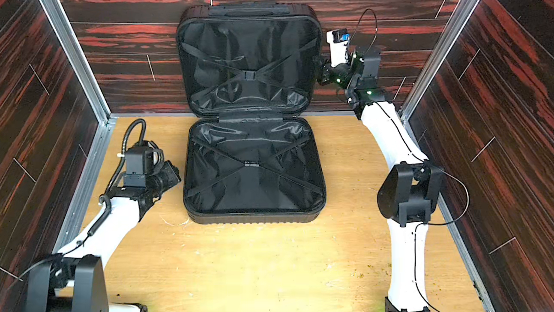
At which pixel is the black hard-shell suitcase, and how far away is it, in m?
(249, 71), 0.978 m
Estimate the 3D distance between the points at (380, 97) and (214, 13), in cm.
48.5
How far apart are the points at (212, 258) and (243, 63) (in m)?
0.610
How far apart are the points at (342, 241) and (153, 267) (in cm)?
54.1
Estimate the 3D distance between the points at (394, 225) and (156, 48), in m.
0.843
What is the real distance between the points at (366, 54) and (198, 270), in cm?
70.1
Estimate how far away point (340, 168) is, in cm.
107.6
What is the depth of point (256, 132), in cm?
112.7
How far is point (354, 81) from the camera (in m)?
0.766
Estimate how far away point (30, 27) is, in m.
0.837
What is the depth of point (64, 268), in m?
0.460
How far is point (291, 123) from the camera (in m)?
1.088
